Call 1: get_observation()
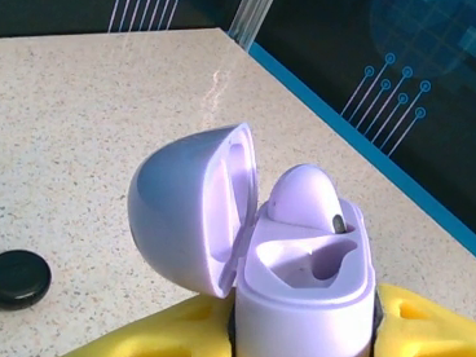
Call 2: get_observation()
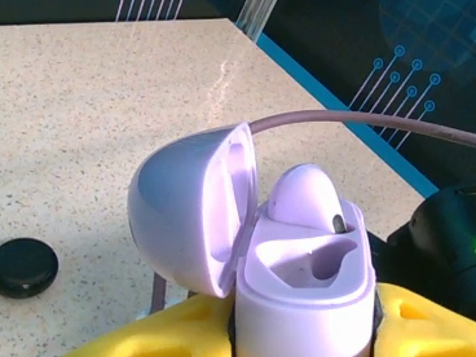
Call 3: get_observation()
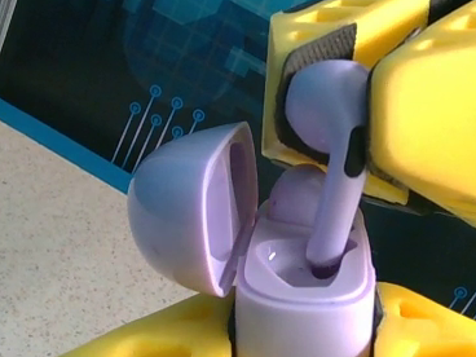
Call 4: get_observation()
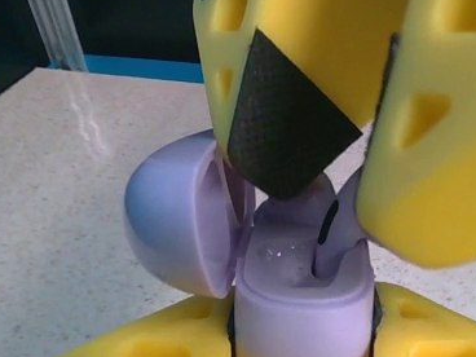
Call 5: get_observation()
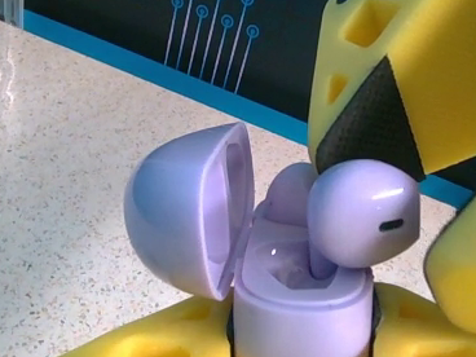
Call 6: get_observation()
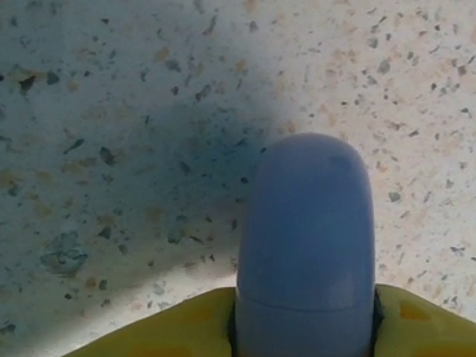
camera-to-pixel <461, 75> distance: 13.4 centimeters
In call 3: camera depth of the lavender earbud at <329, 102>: 7.6 centimeters
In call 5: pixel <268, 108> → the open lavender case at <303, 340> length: 64.1 centimeters
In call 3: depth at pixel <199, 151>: 7.5 centimeters
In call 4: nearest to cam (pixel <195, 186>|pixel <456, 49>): Pixel <456, 49>
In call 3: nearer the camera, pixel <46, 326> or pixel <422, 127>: Pixel <422, 127>
